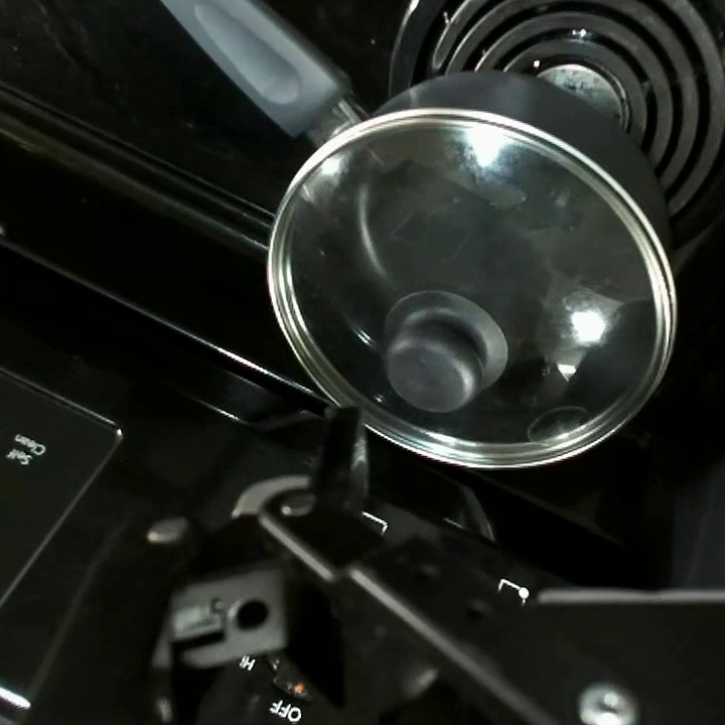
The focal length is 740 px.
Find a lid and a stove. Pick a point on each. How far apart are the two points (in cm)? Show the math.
Lid: at (472, 275), depth ~ 35.0 cm
Stove: at (38, 169), depth ~ 48.0 cm
Offset across the image ~ 28.7 cm
Depth offset = 48.0 - 35.0 = 13.0 cm
Straight-line distance = sqrt(offset across the image**2 + depth offset**2) = sqrt(28.7**2 + 13.0**2) = 31.5 cm
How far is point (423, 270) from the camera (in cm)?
36.0
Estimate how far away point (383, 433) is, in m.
0.40
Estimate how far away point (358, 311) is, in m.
0.39
